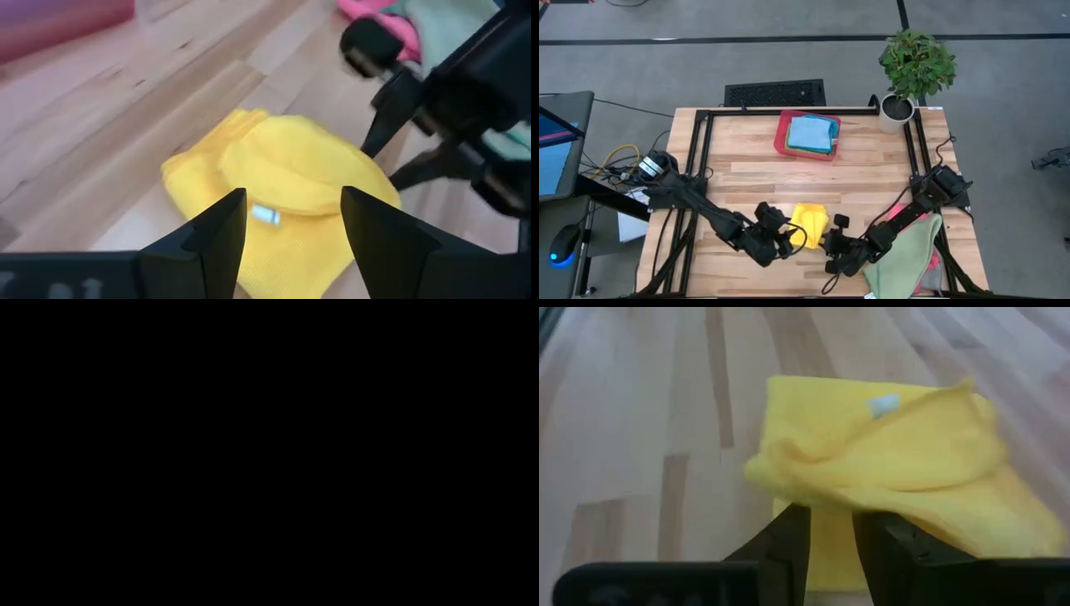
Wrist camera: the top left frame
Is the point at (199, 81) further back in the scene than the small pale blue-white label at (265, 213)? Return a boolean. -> True
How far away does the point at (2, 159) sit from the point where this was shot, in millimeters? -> Around 217 mm.
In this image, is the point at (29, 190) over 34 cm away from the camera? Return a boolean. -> False
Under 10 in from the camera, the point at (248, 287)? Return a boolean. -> True
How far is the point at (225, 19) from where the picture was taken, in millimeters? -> 364 mm.
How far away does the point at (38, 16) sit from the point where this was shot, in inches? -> Looks like 9.9 in.
